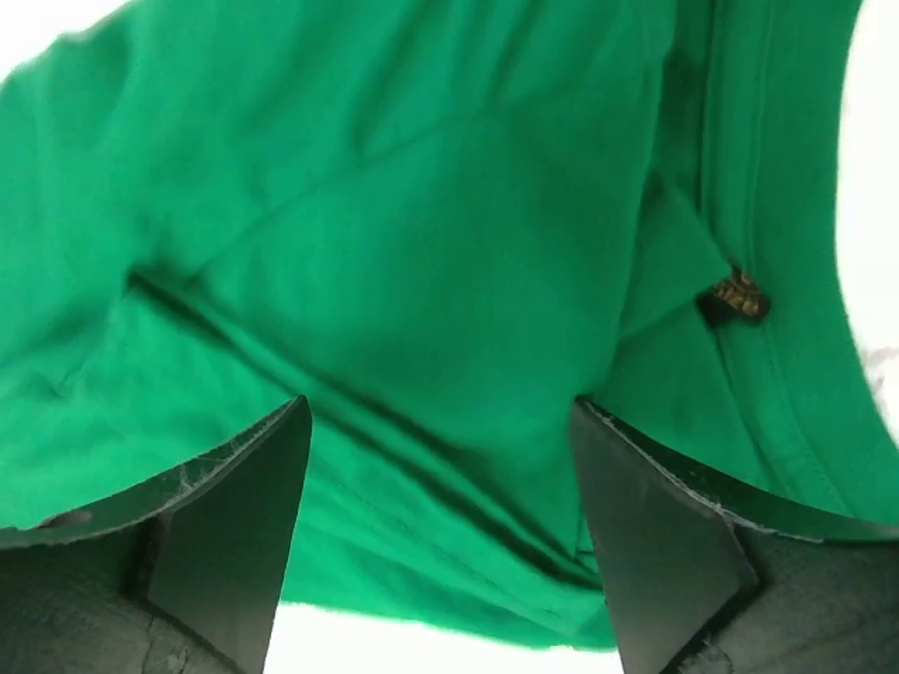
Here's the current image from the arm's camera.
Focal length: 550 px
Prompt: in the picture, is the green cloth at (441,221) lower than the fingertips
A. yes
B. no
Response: B.

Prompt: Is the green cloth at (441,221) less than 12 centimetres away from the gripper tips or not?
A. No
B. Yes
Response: B.

